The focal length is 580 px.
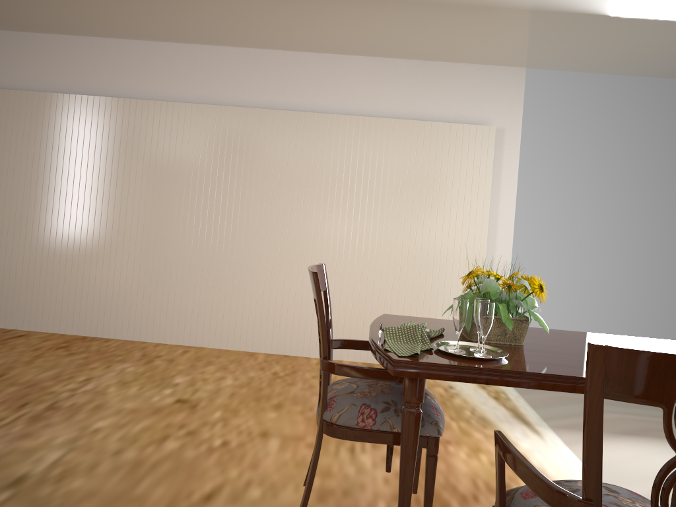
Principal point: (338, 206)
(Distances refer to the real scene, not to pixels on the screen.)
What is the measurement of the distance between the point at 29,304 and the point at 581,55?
15.5ft

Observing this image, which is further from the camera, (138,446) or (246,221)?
(246,221)

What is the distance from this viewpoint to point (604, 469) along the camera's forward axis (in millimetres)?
2843

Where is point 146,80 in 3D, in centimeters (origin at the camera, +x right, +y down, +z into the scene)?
(-158, -104, 482)

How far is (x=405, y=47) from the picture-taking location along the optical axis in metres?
4.42

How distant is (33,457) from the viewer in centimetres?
246

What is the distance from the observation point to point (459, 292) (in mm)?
4592

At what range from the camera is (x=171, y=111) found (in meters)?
4.73

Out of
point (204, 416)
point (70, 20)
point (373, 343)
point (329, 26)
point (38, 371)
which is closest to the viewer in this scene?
point (373, 343)

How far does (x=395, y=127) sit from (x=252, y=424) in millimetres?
2553

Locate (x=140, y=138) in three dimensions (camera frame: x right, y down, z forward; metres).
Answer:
(-1.60, -0.56, 4.74)

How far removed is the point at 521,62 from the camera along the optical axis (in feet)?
14.9

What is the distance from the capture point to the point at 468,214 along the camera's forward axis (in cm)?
461

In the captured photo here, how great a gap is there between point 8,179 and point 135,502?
352cm

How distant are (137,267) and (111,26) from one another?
74.9 inches

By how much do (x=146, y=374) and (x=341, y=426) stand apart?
251 centimetres

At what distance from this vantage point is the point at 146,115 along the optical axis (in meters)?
4.74

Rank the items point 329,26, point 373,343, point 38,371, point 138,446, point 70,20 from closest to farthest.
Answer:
point 373,343
point 138,446
point 38,371
point 329,26
point 70,20

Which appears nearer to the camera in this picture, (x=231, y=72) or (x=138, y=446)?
(x=138, y=446)

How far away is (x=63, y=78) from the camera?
4.85 metres

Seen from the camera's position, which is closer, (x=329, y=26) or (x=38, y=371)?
(x=38, y=371)

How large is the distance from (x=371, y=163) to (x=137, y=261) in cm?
204

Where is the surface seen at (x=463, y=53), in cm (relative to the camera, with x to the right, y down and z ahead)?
(96, -117, 446)
